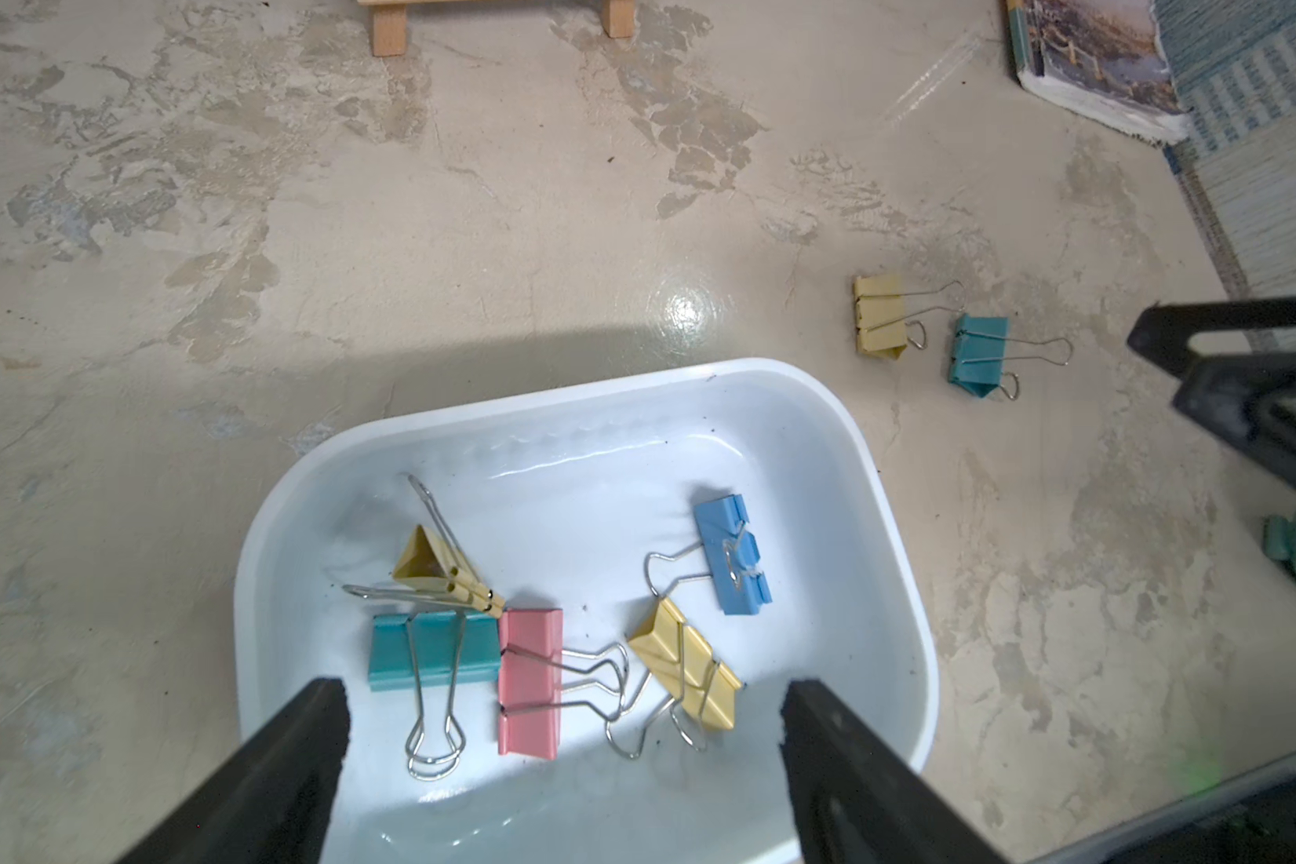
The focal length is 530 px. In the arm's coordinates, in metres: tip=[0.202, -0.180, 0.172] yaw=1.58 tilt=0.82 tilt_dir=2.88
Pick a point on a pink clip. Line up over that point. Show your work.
Pink clip: at (529, 627)
Spot straight below the gripper: (483, 640)
Offset right in the image ≈ 0.020 m
Offset up in the image ≈ 0.004 m
Image right, in the arm's axes = (cos(yaw), sin(yaw)) = (cos(1.58), sin(1.58)) = (-0.009, 1.000)
Image up, in the arm's axes = (-sin(yaw), cos(yaw)) = (-1.000, -0.009)
Move = offset right · image right + offset up · image up = 0.020 · (-0.009, 1.000) + 0.004 · (-1.000, -0.009) = (-0.004, 0.020) m
Target = tip + move = (0.202, -0.180) + (-0.004, 0.020) = (0.198, -0.160) m
Length of the move = √((-0.004)² + 0.020²) = 0.02040 m
Already lined up (within 0.02 m)? 0.02040 ≥ 0.02, so no
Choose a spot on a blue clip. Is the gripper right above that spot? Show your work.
Blue clip: at (729, 542)
Spot straight below the gripper: (483, 640)
Offset right in the image ≈ 0.114 m
Offset up in the image ≈ 0.037 m
Image right, in the arm's axes = (cos(yaw), sin(yaw)) = (cos(1.58), sin(1.58)) = (-0.009, 1.000)
Image up, in the arm's axes = (-sin(yaw), cos(yaw)) = (-1.000, -0.009)
Move = offset right · image right + offset up · image up = 0.114 · (-0.009, 1.000) + 0.037 · (-1.000, -0.009) = (-0.038, 0.114) m
Target = tip + move = (0.202, -0.180) + (-0.038, 0.114) = (0.164, -0.066) m
Length of the move = √((-0.038)² + 0.114²) = 0.120 m
Lined up (within 0.02 m)? 0.120 ≥ 0.02, so no
